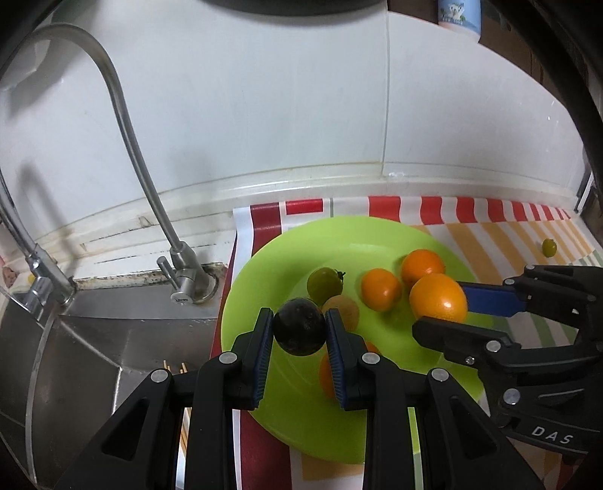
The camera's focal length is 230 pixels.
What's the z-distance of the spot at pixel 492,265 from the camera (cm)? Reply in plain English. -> The depth is 20.1 cm.
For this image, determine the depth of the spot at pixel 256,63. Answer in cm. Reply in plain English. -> 15.8 cm or so.
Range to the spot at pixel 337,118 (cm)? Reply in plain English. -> Somewhere near 20.7 cm.
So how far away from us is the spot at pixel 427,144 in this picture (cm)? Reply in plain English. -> It's roughly 22.7 cm from the lens.
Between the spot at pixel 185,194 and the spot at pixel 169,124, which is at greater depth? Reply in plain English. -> The spot at pixel 185,194.
